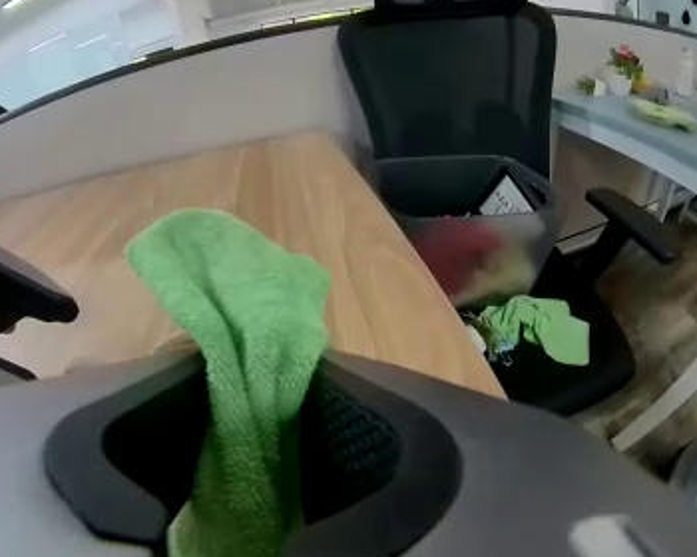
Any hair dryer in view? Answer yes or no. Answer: no
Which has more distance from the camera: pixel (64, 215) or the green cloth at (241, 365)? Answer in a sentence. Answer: Pixel (64, 215) is further away.
